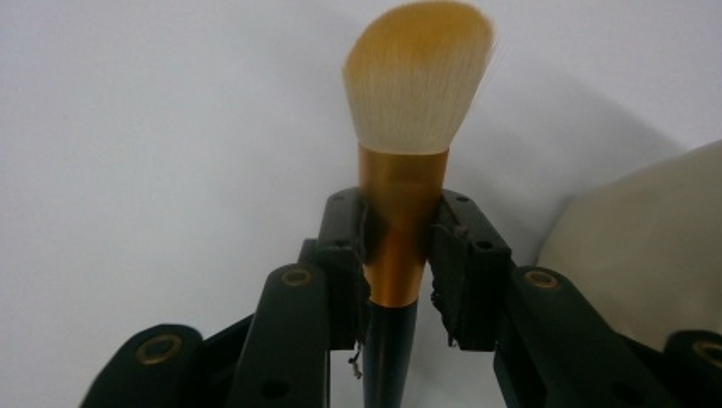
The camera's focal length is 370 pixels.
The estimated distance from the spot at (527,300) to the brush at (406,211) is 3.5 centimetres.
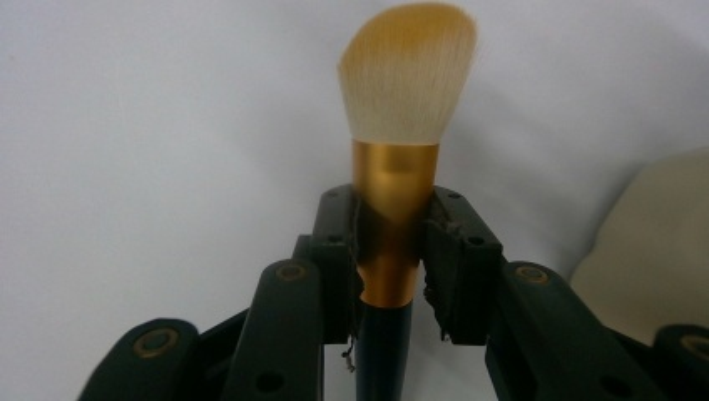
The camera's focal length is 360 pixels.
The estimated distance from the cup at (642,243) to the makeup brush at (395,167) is 9.3 centimetres.
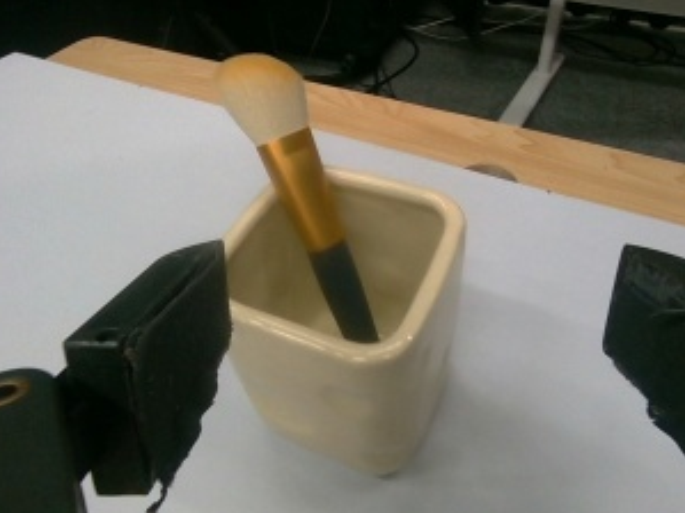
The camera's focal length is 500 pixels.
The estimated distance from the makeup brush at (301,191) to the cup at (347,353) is 6.9 centimetres.
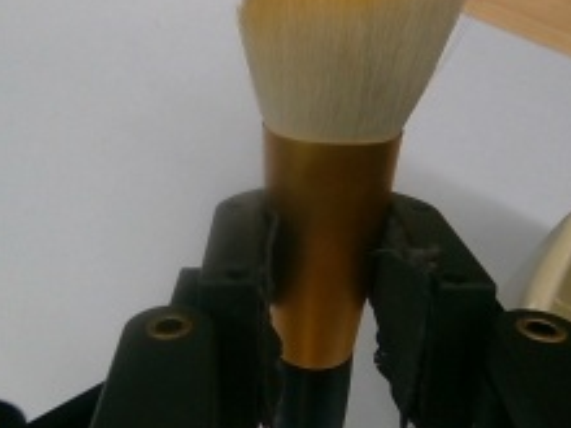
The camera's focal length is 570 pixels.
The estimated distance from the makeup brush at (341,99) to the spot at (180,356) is 4.0 centimetres.
